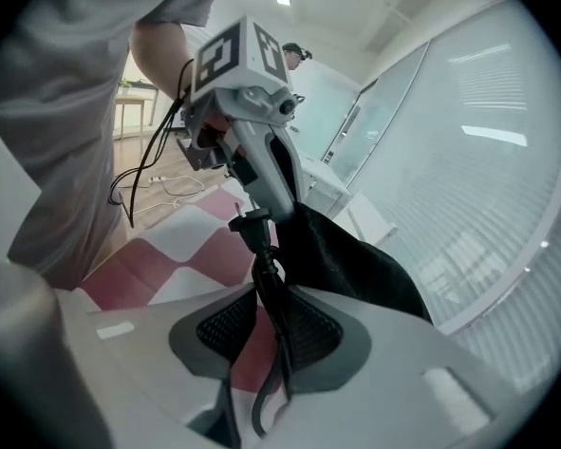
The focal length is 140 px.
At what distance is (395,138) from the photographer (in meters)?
0.678

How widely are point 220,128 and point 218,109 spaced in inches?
1.13

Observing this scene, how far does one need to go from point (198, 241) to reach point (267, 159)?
5.20 inches

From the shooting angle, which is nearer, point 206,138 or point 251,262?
point 206,138

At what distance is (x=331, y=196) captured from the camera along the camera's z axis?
131.9cm

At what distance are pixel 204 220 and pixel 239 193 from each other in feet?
0.391

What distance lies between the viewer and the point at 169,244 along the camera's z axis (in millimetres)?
143

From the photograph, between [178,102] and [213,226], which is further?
[213,226]

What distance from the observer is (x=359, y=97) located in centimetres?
190.6

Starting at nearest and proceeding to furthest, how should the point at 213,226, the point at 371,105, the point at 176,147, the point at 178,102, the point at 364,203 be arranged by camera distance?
1. the point at 178,102
2. the point at 213,226
3. the point at 364,203
4. the point at 371,105
5. the point at 176,147

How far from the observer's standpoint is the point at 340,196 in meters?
1.143

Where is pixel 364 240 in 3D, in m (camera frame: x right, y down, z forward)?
(0.312, 0.062, 0.490)

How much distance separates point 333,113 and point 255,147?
3128 millimetres

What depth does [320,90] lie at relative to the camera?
6.724ft

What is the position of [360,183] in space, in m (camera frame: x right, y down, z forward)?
(0.569, -0.286, 0.928)

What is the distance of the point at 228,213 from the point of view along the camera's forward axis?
0.769 feet

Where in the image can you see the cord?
(275, 304)

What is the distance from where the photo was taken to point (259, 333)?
4.87 inches
